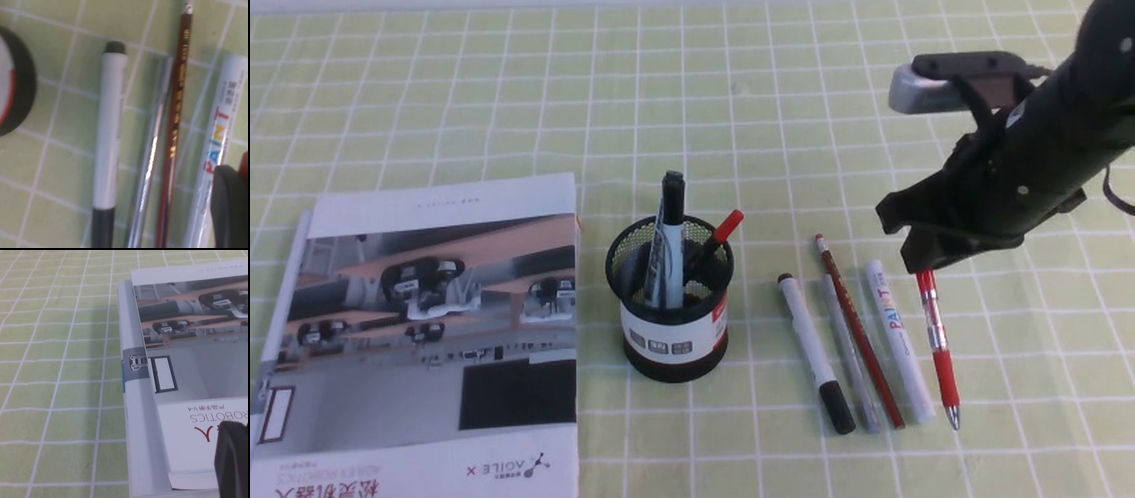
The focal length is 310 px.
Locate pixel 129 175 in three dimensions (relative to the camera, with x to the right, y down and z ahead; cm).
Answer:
(0.4, 3.7, 22.0)

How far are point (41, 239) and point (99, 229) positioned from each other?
0.06 metres

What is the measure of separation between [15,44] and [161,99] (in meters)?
0.11

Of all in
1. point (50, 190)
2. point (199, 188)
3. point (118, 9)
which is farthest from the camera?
point (50, 190)

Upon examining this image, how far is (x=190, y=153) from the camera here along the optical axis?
20.9 cm

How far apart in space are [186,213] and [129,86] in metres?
0.14

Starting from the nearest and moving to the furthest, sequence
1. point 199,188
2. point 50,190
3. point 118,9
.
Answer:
1. point 199,188
2. point 118,9
3. point 50,190

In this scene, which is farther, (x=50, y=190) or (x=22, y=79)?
(x=50, y=190)

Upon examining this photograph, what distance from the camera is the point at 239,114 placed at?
0.20 meters

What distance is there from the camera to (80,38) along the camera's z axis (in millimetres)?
223

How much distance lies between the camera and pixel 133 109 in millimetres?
217

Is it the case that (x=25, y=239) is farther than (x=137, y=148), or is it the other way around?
(x=25, y=239)

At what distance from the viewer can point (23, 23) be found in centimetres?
23.3

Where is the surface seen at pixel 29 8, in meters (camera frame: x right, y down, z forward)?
(-0.069, -0.085, 0.232)

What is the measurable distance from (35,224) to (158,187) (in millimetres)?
101

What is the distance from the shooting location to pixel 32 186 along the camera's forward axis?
240 millimetres

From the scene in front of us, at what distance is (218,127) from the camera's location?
0.622 ft

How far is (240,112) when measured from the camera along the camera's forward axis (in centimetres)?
20.0

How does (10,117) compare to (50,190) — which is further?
(50,190)

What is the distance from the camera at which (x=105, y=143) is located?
8.27 inches

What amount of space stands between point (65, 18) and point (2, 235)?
0.571 feet

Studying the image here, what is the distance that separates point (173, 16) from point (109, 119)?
0.08m

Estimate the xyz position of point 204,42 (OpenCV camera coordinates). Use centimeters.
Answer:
(5.2, -5.3, 20.3)
